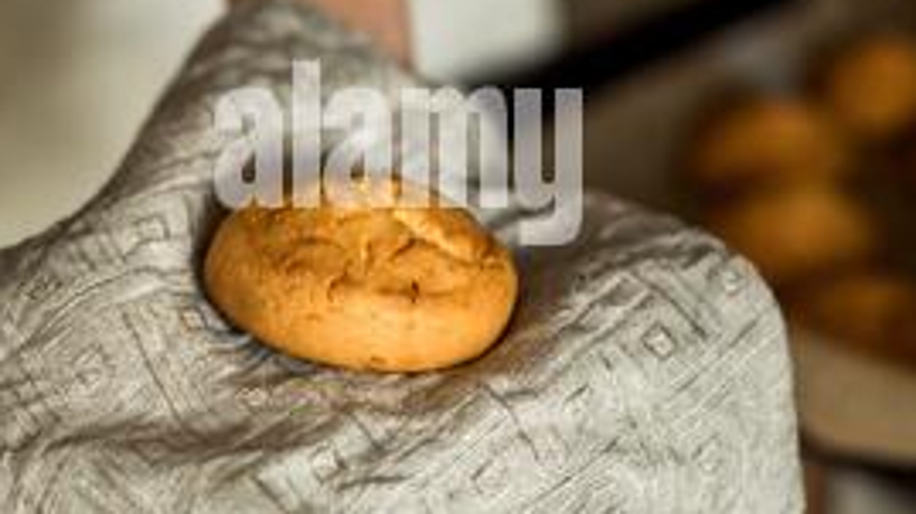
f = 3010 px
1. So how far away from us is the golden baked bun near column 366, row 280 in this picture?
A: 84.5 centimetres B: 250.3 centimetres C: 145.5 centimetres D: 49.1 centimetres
A
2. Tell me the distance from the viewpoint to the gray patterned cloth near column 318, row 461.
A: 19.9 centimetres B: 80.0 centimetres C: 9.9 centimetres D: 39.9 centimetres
B
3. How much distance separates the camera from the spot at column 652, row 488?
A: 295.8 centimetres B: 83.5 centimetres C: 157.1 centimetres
B
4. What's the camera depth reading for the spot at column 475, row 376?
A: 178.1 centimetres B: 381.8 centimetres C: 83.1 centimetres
C
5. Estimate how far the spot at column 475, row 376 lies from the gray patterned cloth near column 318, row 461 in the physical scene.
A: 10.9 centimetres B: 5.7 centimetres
B
